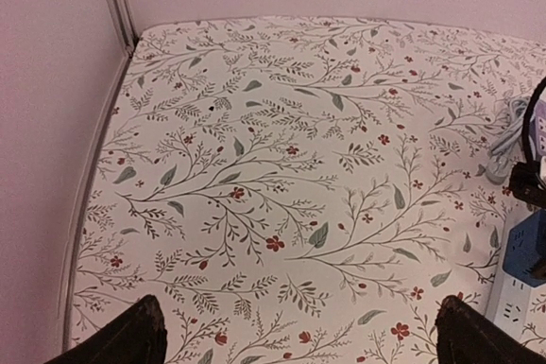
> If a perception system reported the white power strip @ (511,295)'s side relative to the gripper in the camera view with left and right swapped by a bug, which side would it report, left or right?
left
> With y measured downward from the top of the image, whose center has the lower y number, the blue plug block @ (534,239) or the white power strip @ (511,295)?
the blue plug block
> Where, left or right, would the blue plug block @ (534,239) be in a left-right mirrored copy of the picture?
left
